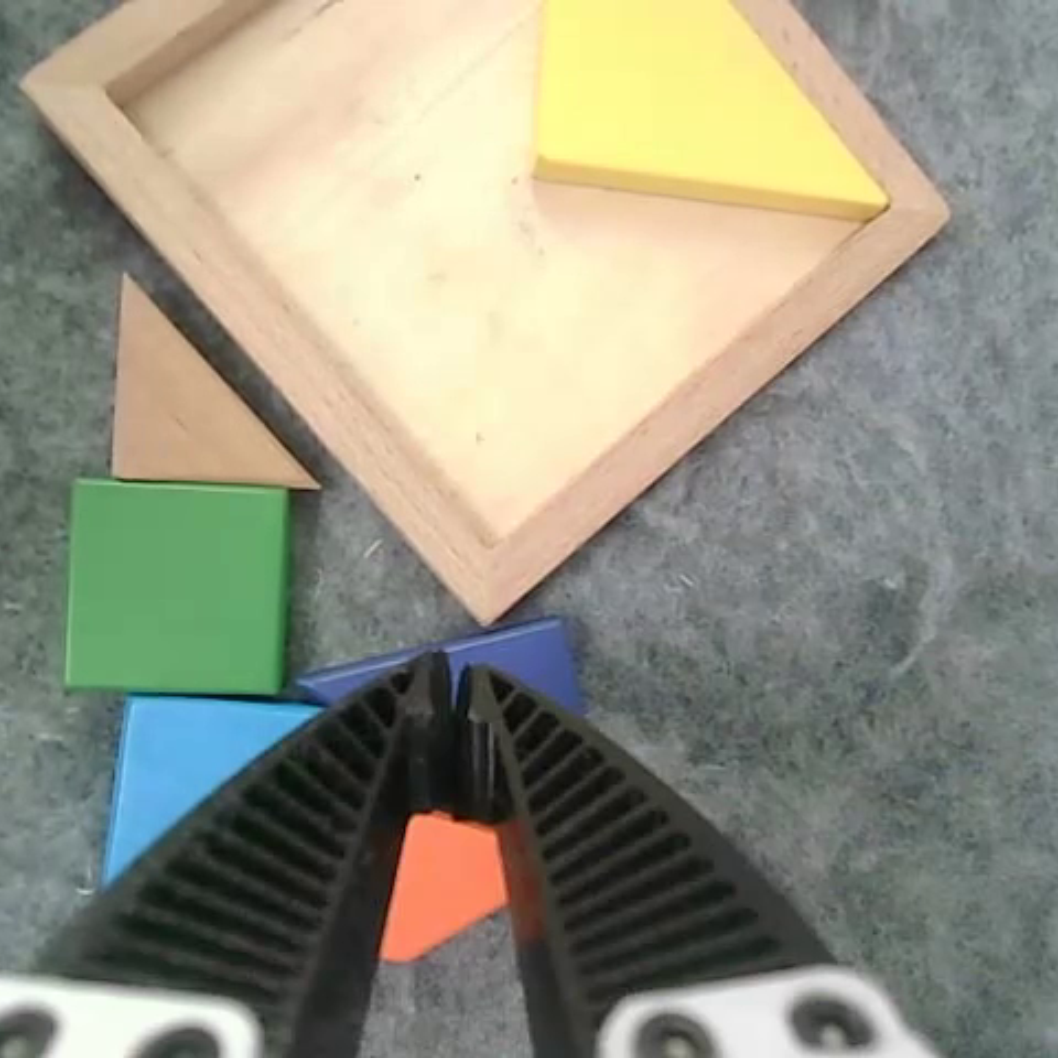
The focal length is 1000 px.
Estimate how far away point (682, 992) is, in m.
0.077
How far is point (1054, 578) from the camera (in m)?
0.210
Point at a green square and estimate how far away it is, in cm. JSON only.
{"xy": [179, 587], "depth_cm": 17.8}
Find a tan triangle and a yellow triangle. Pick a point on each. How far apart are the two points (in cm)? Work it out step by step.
Tan triangle: pixel (184, 419), depth: about 18.1 cm
Yellow triangle: pixel (679, 100), depth: about 19.7 cm
Difference across the image: about 11.2 cm
Depth difference = 19.7 - 18.1 = 1.6 cm
Straight-line distance = sqrt(difference across the image^2 + depth difference^2) = sqrt(11.2^2 + 1.6^2) = 11.3 cm
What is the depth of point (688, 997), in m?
0.077
